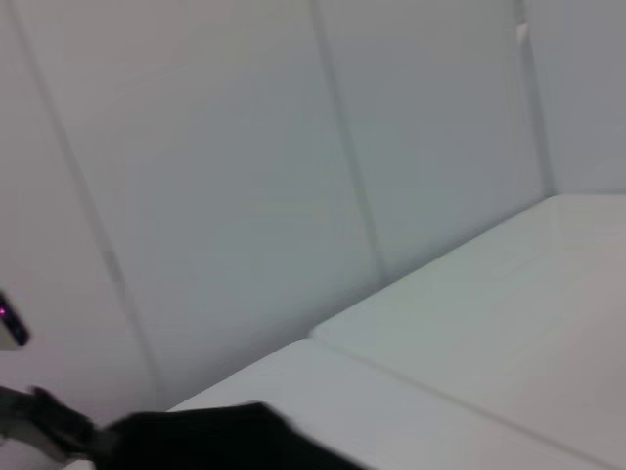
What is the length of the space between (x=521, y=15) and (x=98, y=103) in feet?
2.360

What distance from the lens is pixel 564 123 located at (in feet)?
3.474

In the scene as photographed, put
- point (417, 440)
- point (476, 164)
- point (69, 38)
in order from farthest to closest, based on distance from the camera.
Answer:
point (476, 164), point (69, 38), point (417, 440)

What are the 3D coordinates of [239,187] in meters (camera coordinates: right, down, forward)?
(-0.118, -0.073, 0.878)

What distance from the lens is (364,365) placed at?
75.2cm

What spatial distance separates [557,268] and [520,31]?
45.2 centimetres

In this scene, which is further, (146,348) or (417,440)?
(146,348)

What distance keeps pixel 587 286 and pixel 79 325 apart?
671mm

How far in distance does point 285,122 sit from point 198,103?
13.4cm

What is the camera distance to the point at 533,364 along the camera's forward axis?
0.641 metres

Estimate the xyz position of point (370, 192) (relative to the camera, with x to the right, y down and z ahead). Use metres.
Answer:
(0.085, -0.074, 0.980)

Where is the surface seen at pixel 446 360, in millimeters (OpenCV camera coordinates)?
(151, 147, 703)

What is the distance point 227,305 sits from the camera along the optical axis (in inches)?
35.35

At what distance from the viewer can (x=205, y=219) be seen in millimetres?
863

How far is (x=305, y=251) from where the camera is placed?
944 mm

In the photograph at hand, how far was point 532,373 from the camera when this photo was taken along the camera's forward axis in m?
0.626

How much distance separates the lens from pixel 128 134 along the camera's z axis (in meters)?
0.798

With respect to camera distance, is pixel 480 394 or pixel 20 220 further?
pixel 20 220

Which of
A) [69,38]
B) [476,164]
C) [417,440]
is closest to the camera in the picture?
[417,440]

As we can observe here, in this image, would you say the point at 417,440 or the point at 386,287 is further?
the point at 386,287

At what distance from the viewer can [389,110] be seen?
3.181 ft

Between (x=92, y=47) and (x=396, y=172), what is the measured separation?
19.63 inches

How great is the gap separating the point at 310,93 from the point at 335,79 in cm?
4.9
